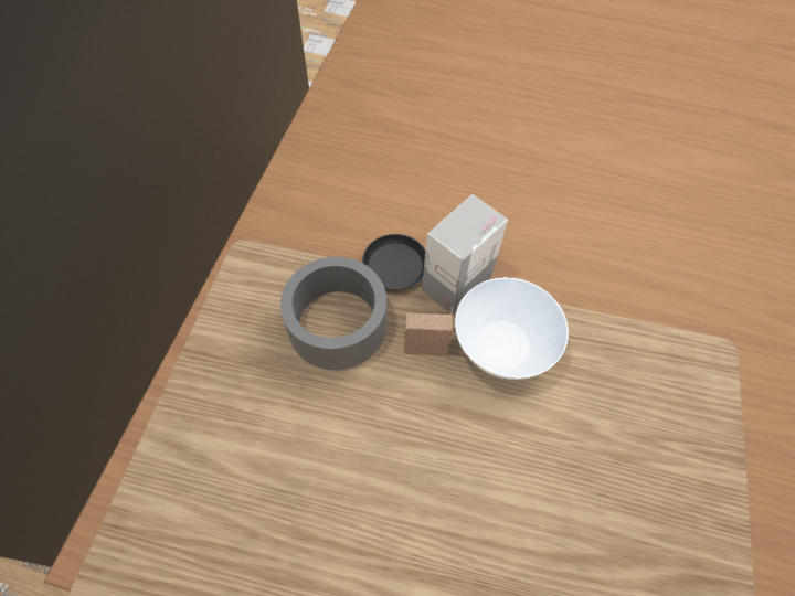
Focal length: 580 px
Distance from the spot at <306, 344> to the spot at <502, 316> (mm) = 195
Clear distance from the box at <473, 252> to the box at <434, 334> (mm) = 29
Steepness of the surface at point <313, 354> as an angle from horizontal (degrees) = 90
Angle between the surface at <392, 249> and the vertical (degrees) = 89
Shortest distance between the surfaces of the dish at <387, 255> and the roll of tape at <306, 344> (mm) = 6
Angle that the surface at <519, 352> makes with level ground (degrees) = 0
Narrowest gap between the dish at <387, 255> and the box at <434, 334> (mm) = 50
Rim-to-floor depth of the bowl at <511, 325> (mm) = 39
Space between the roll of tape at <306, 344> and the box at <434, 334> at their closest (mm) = 19
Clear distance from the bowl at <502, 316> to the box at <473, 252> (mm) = 7
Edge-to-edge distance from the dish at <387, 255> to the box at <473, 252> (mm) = 5
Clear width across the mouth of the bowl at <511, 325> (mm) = 100
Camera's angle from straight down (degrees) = 30
